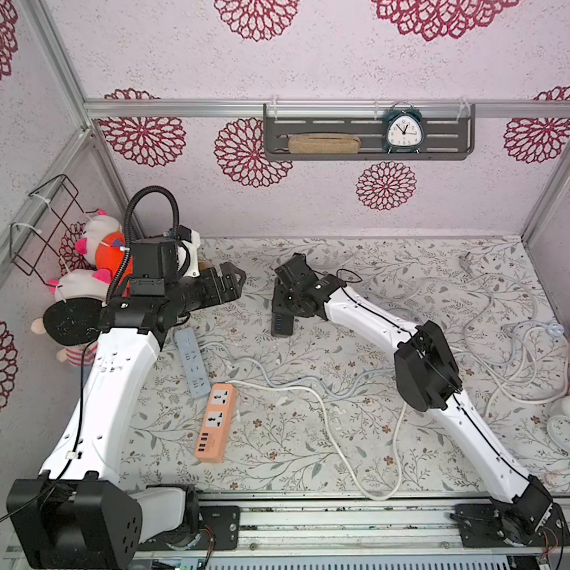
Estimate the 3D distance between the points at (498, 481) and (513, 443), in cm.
24.0
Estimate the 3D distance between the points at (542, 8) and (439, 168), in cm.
40.2
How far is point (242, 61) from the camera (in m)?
0.883
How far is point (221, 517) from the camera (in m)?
0.762
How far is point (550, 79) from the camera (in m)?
0.919
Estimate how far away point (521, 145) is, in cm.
105.2
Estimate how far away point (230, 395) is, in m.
0.886
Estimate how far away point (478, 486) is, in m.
0.806
